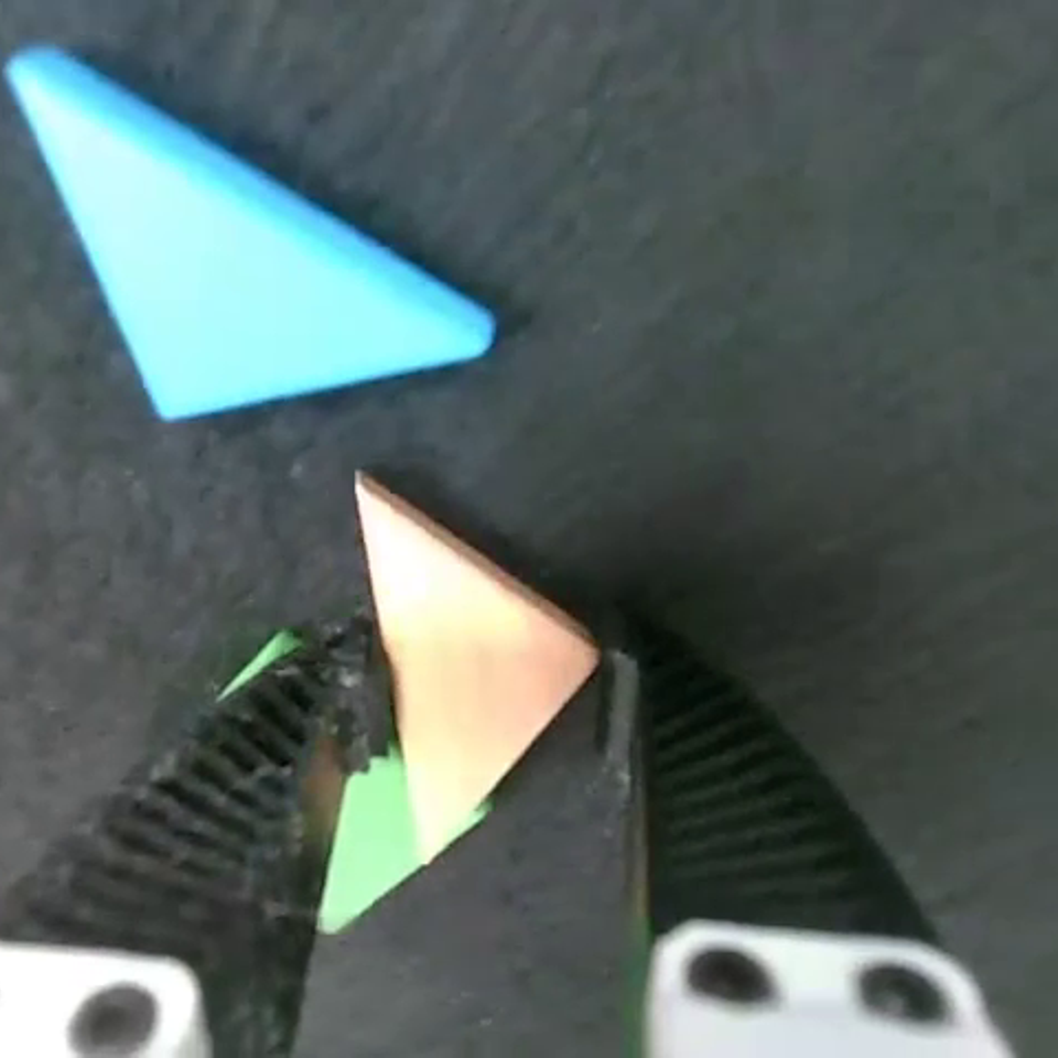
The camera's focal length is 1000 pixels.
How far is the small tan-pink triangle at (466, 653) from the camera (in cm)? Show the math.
Actual size ~ 2.4 cm
Edge pixels: (391, 667), (582, 632)
Size in pixels = sqrt((582 - 391)**2 + (667 - 632)**2) = 194 px
Depth = focal length * actual size / size in pixels = 1000 * 2.4 / 194 = 12.4 cm
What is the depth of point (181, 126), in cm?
9.6
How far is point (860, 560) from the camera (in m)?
0.112
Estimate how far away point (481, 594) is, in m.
0.117
